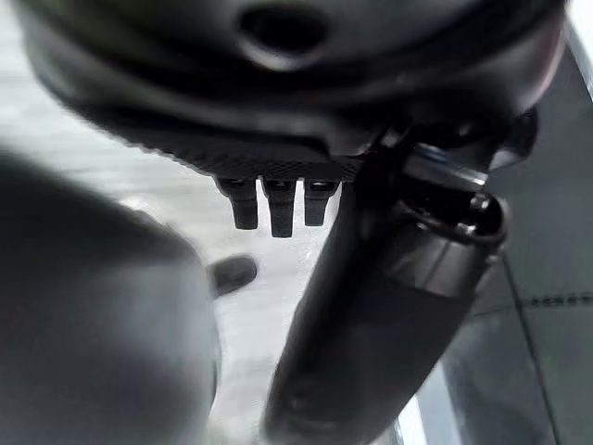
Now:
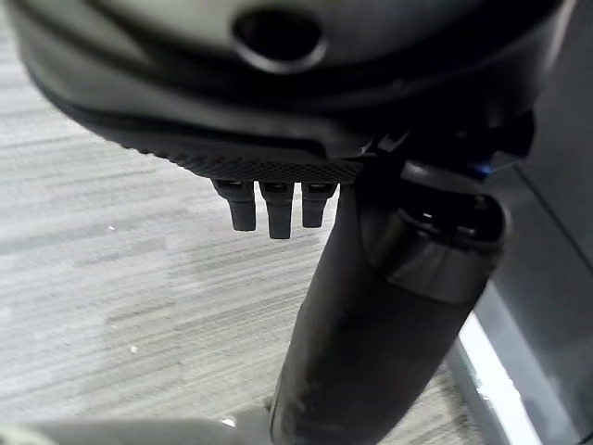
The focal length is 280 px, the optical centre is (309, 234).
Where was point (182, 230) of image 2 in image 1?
hidden
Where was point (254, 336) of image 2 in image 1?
[199, 211]
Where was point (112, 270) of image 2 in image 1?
[76, 128]
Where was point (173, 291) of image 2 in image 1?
[131, 159]
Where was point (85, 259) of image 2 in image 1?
[51, 113]
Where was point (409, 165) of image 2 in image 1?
on the gripper
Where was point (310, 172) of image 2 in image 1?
on the gripper
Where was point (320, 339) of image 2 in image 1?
on the gripper
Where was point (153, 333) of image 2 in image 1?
[108, 189]
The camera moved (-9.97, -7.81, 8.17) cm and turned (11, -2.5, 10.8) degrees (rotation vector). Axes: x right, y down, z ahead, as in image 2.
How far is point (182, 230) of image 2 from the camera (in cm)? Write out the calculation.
Same point in image 1: hidden, so can't triangulate
Depth by eye ≈ 58.1 cm
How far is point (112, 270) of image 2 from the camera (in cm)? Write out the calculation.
Same point in image 1: (76, 128)
Lens distortion: small
Corrected for the turn = (76, 128) rotated by (-11, 2.5, -10.8) degrees = (94, 229)
Parallax in y = 229 − 270 = -41 px
Pixels from centre = 229 − 234 = -5 px
Depth = (focal length × move down − pixels from centre × move ahead) / parallax = (280 × (-7.81) − (-5) × 8.17) / (-41) = (-2186.8 − (-40.85)) / (-41) = -2145.95 / (-41) = 52.3 cm
